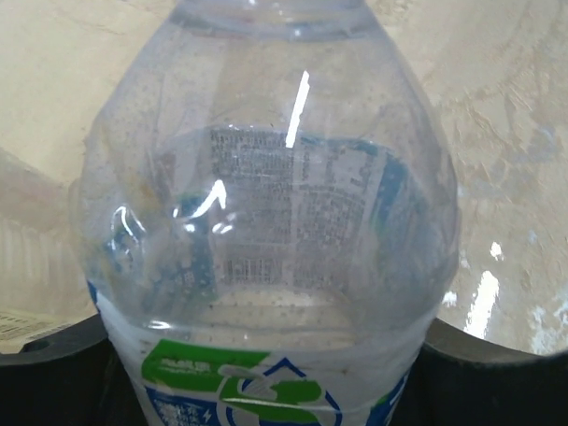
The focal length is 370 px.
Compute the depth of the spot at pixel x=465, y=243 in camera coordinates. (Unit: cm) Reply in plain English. In this image, the depth of the spot at pixel x=465, y=243 is roughly 24.0 cm.
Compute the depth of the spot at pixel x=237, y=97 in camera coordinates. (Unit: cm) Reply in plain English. In this image, the depth of the spot at pixel x=237, y=97 is roughly 31.2 cm.
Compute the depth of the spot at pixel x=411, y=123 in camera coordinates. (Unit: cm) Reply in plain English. In this image, the depth of the spot at pixel x=411, y=123 is roughly 29.8 cm.
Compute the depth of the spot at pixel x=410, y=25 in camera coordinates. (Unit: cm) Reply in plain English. In this image, the depth of the spot at pixel x=410, y=25 is roughly 32.5 cm.
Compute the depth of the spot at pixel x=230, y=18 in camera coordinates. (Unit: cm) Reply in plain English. In this image, the depth of the spot at pixel x=230, y=18 is roughly 36.2 cm.
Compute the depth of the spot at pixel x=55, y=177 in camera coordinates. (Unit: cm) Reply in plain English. In this image, the depth of the spot at pixel x=55, y=177 is roughly 32.2 cm.
